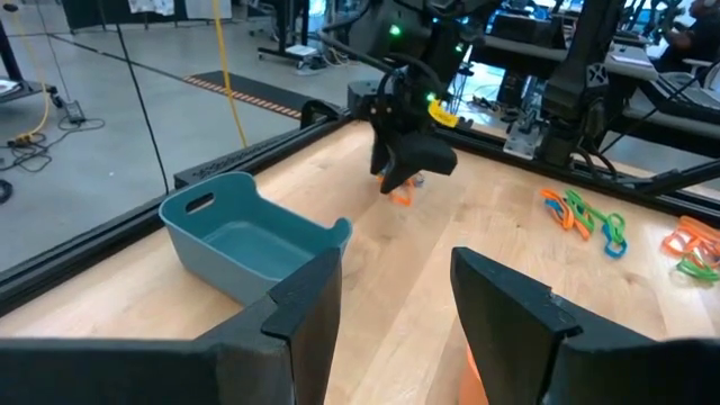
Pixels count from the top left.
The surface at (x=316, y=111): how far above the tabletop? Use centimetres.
2.1
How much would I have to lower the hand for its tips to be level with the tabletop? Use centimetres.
17.5
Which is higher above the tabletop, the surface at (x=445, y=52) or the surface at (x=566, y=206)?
surface at (x=445, y=52)
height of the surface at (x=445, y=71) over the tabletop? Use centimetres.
16.7
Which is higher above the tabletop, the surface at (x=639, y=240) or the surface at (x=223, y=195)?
surface at (x=223, y=195)
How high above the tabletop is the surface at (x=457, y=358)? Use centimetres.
0.0
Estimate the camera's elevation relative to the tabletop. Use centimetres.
24.9
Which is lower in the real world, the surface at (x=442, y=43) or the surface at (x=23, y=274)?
surface at (x=23, y=274)
